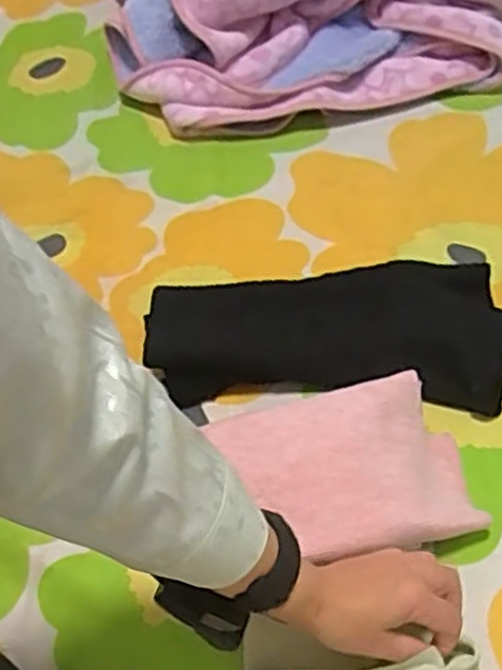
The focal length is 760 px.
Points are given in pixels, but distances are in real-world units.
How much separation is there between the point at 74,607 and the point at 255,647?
6.31 inches

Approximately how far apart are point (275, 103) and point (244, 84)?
43 millimetres

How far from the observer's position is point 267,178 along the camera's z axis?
3.213 ft

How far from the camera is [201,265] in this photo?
0.87 metres

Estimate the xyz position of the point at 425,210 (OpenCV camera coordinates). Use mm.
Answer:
(202, -136, 936)

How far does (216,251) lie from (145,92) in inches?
11.04

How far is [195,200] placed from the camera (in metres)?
0.95

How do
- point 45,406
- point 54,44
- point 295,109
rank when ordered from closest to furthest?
point 45,406 → point 295,109 → point 54,44

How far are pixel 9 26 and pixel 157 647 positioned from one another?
99.5 centimetres

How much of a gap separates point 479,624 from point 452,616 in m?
0.09

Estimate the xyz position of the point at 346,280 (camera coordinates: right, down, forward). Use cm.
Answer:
(10.0, -5.1, 83.1)

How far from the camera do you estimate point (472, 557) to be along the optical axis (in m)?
0.63

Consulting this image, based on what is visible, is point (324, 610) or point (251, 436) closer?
point (324, 610)

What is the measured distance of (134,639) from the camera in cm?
59.1

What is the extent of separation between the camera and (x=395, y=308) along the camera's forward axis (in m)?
0.79

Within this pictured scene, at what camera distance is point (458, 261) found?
862 millimetres

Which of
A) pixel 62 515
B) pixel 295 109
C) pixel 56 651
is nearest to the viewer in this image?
pixel 62 515

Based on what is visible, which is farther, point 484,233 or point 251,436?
point 484,233

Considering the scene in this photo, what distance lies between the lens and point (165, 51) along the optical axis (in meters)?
1.05

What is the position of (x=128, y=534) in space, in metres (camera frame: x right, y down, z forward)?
(-0.067, 0.109, 0.403)

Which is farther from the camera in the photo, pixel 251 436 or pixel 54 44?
pixel 54 44

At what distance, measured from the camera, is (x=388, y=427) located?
0.65 metres

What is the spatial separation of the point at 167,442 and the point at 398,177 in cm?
65.0
